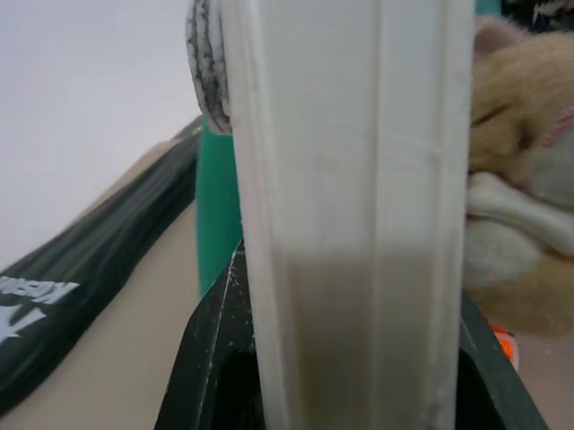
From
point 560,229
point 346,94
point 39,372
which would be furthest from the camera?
point 39,372

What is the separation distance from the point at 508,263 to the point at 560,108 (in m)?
0.04

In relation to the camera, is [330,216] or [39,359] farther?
[39,359]

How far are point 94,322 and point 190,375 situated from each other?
42.5 centimetres

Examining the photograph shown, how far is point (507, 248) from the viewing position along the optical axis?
3.45 inches

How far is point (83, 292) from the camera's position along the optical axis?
410mm

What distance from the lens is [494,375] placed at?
0.06m

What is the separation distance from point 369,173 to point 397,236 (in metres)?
0.01

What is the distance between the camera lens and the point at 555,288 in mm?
85

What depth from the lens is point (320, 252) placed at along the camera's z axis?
0.06m

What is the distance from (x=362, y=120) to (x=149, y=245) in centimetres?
48.4

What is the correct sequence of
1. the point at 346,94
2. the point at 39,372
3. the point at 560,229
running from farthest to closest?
the point at 39,372 → the point at 560,229 → the point at 346,94

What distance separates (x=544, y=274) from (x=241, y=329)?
0.246 feet

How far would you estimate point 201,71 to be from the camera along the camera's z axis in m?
0.07

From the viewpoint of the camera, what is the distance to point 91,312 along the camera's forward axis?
40.9 cm

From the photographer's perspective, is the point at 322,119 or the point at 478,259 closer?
the point at 322,119

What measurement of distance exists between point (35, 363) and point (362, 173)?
1.406 feet

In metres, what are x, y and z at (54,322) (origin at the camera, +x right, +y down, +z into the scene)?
(-0.251, 0.115, 0.377)

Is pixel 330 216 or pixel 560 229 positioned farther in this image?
pixel 560 229

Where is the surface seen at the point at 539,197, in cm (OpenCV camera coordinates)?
(6.1, -0.5, 8.5)

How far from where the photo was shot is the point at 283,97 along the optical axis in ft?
0.18

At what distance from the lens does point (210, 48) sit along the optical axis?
0.07 meters

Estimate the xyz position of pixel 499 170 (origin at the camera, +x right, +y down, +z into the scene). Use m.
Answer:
(0.055, -0.012, 0.091)
